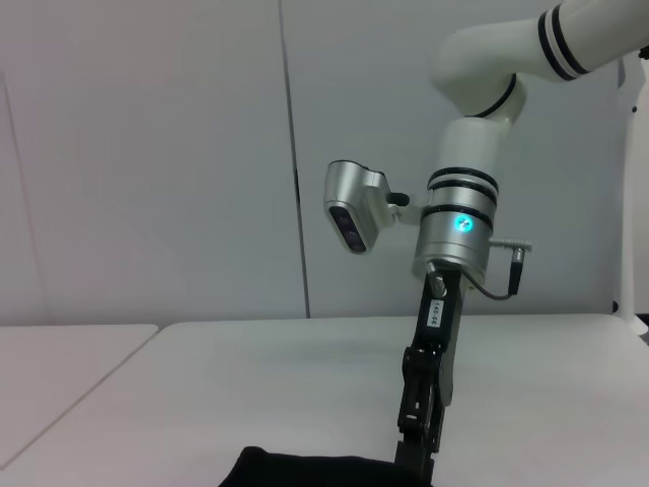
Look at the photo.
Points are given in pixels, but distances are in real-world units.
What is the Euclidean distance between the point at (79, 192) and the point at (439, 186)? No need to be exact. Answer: 56 cm
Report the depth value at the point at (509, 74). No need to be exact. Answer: 51 cm
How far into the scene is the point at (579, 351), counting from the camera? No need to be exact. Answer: 67 cm
